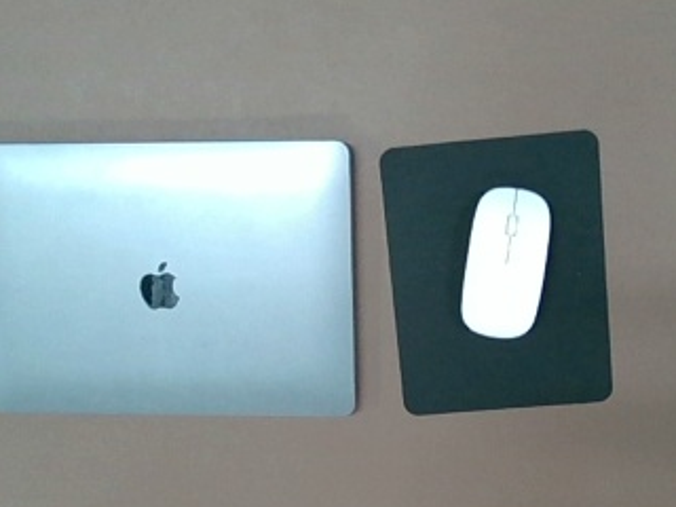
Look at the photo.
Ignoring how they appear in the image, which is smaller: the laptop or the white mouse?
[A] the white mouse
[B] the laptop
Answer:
[A] the white mouse
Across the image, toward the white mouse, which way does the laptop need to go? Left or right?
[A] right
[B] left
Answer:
[A] right
